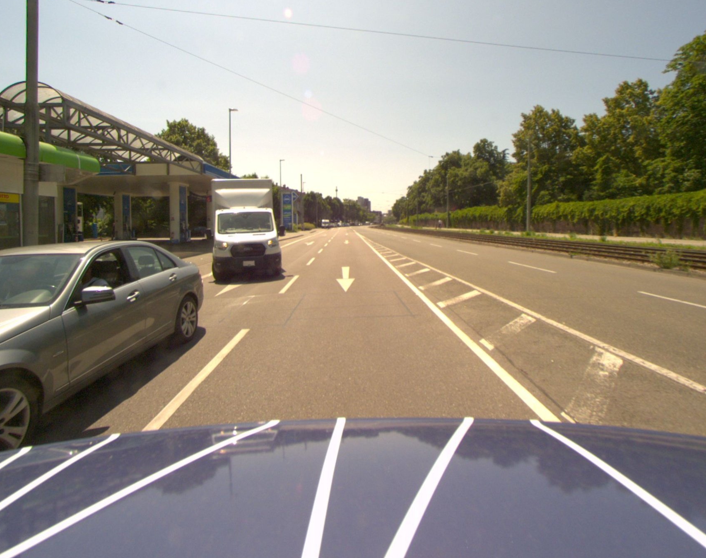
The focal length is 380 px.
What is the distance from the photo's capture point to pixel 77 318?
10.3ft

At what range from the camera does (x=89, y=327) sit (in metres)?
3.31

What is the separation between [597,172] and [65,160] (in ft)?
129

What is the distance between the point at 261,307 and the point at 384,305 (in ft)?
8.10

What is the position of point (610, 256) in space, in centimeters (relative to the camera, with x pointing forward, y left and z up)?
(1739, -1161, 112)

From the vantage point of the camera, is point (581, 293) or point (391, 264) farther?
point (391, 264)

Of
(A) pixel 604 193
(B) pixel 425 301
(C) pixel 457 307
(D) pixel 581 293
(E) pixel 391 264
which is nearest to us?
(C) pixel 457 307

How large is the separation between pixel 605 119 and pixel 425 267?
124 ft

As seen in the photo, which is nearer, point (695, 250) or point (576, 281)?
point (576, 281)

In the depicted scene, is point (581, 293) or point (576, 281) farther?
point (576, 281)

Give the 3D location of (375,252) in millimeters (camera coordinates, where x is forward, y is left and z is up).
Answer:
(20170, -1175, 1488)

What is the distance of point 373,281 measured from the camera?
1070 centimetres

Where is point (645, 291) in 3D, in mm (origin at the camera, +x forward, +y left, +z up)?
(8942, -6686, -233)

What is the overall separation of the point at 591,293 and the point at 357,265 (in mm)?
7970

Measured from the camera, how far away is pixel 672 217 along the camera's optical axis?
24670mm

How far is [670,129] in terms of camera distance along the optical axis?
25659 millimetres

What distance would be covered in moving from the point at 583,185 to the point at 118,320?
156 feet

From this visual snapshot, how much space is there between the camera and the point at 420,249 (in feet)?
72.3

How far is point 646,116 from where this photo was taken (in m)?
39.2

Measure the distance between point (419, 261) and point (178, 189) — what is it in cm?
2074

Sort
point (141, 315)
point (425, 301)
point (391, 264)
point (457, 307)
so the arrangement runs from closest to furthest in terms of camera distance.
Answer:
1. point (141, 315)
2. point (457, 307)
3. point (425, 301)
4. point (391, 264)

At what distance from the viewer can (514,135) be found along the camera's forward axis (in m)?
46.9

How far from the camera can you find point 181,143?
4795 centimetres
